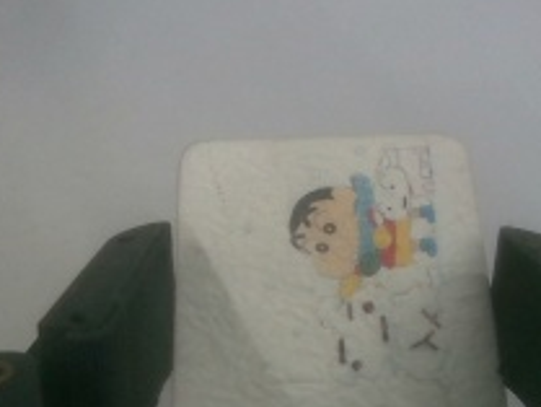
Estimate the camera's range to the white square cartoon-printed card located at column 330, row 291. Measure in m. Just the number.
=> 0.090
Ranking point column 104, row 219 and point column 410, row 211 by distance from the camera, which comes out farther?
=> point column 104, row 219
How far from the camera would you say point column 386, row 151 is in m? Just the number.
=> 0.098
Depth reading at point column 254, row 63 in m? Just the number.
=> 0.218
